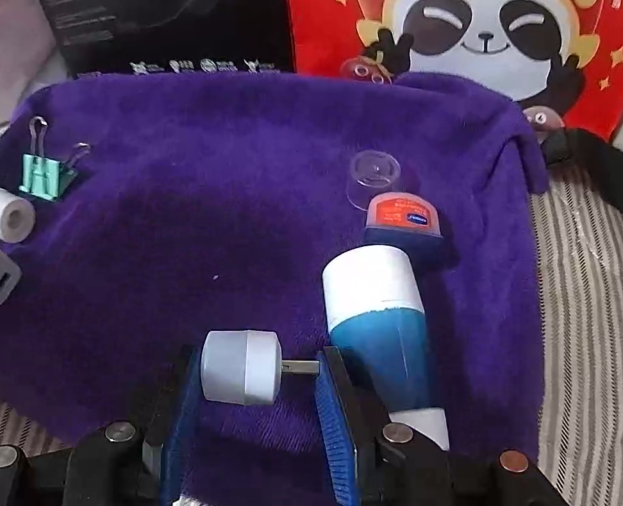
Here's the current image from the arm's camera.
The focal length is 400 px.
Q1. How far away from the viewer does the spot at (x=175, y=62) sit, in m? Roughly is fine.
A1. 0.26

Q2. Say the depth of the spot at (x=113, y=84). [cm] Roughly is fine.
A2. 23

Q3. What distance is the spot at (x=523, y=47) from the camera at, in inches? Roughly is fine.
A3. 7

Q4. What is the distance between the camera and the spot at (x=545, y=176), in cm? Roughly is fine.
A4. 20

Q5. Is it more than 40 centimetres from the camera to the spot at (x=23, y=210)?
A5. Nope.

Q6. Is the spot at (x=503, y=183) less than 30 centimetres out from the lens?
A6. Yep.

